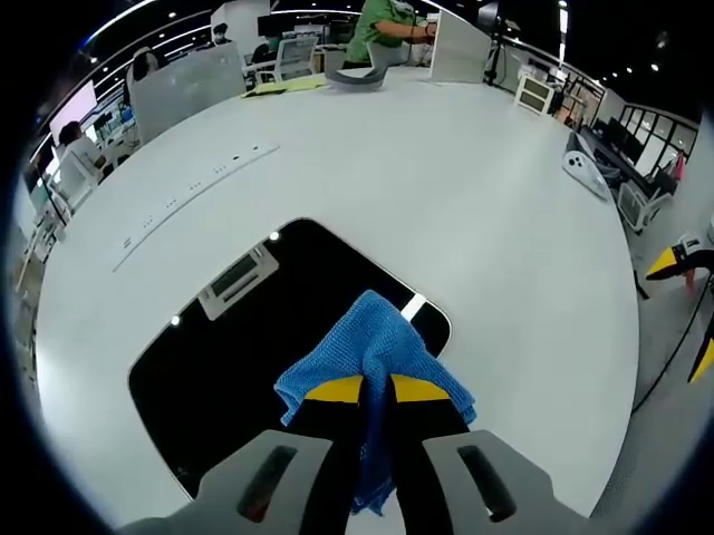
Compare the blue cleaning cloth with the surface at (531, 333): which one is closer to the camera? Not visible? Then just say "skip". the blue cleaning cloth
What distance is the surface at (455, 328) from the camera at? ~6.2 inches
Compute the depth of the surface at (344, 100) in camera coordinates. ~16.9 inches
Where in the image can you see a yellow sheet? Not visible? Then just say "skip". (279, 87)
